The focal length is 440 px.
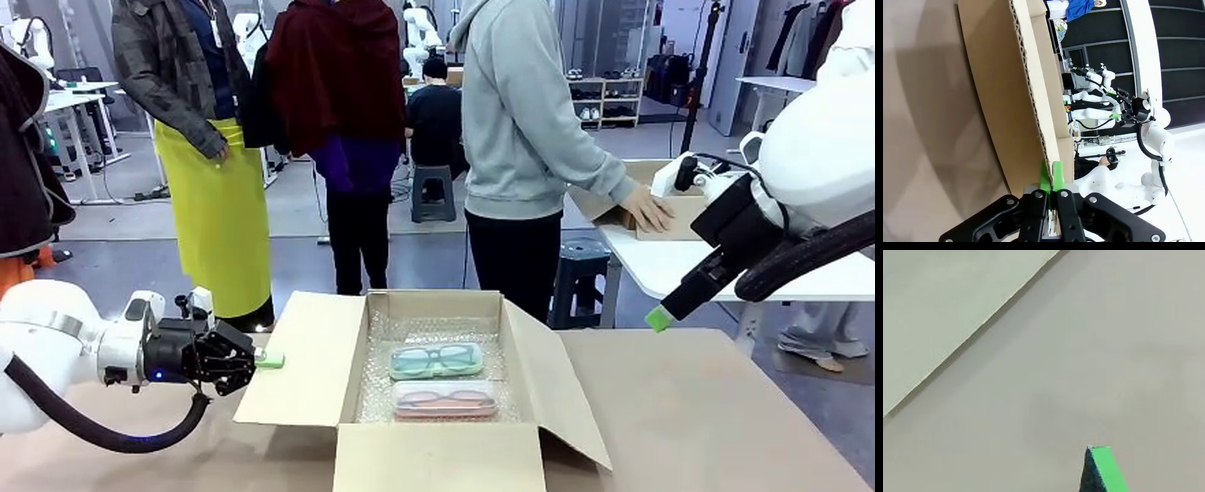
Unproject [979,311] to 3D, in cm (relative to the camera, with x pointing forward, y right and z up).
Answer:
(36.2, -5.5, 5.1)

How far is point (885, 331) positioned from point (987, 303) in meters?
0.091

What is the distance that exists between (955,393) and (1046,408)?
85 millimetres

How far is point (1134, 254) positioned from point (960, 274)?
197 mm

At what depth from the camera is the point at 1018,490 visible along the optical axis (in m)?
0.393

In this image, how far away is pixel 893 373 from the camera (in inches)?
13.21

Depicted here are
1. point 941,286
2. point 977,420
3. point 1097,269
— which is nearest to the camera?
point 941,286

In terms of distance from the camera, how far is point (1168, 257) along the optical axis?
1.482ft

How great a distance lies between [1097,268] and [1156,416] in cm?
16.0

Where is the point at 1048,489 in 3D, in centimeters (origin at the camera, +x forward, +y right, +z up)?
(40.0, 0.6, -11.1)

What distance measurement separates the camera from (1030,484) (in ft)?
1.299

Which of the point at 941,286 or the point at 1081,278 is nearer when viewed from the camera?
the point at 941,286

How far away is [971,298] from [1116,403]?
0.174 meters

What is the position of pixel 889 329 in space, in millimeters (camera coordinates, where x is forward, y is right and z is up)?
(320, -118, 31)

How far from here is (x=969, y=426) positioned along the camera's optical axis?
386 millimetres

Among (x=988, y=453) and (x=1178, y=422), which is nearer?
(x=988, y=453)

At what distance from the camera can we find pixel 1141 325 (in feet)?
1.431

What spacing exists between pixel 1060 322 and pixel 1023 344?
43 millimetres

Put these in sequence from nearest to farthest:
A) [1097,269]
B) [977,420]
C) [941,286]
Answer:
1. [941,286]
2. [977,420]
3. [1097,269]

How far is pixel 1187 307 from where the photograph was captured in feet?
1.484

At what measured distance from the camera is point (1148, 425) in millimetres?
429

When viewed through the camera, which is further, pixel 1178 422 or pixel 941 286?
pixel 1178 422

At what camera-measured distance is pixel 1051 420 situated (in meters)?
0.405
